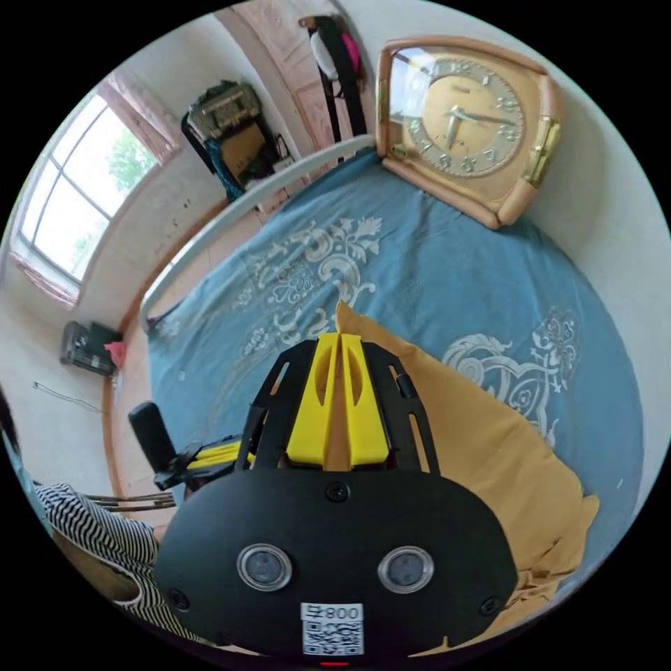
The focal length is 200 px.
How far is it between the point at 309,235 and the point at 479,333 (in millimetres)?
443

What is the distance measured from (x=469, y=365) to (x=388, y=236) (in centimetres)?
30.7

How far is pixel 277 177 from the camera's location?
0.422 metres

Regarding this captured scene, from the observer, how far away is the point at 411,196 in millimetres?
404

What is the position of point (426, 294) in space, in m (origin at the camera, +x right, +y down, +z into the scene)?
(0.156, -0.083, 0.324)

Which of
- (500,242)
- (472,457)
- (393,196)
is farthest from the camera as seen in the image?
(393,196)

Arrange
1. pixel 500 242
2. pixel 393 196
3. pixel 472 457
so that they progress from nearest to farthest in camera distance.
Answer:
1. pixel 472 457
2. pixel 500 242
3. pixel 393 196

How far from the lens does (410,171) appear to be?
40.2cm

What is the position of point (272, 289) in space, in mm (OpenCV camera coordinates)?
(-155, -123, 436)

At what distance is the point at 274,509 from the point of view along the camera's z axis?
39mm

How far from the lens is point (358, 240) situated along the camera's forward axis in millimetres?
405

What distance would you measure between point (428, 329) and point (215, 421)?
0.481 m

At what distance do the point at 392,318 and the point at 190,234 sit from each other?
3.327m

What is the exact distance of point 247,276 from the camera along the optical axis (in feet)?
1.569

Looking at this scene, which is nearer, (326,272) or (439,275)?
(439,275)

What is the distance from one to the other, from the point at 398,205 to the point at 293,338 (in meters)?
0.408

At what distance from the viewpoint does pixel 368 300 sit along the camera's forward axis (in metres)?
0.356

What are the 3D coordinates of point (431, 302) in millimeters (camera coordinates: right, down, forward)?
(163, -68, 318)

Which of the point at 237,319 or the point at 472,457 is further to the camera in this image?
the point at 237,319

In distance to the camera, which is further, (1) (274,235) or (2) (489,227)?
(1) (274,235)

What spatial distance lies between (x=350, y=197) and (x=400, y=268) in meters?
0.296

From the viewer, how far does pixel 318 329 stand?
1.206 ft

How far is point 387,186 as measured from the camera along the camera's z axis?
0.437 metres
